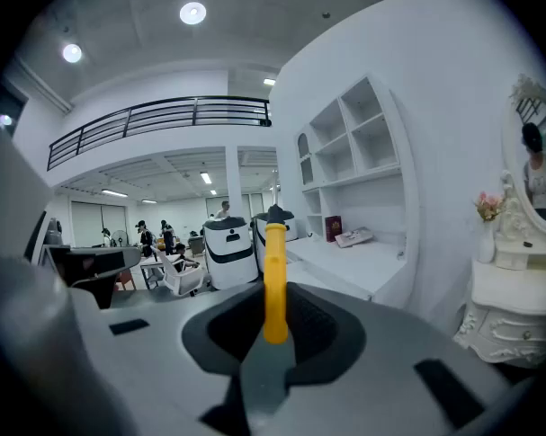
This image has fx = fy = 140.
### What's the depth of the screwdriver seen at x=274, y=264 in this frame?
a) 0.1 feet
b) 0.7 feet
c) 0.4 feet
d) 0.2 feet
c)

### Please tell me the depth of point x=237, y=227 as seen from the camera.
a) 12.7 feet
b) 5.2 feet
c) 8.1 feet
b)

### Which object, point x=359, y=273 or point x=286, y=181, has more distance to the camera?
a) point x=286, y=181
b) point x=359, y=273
a)

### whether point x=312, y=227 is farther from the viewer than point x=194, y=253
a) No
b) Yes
a)

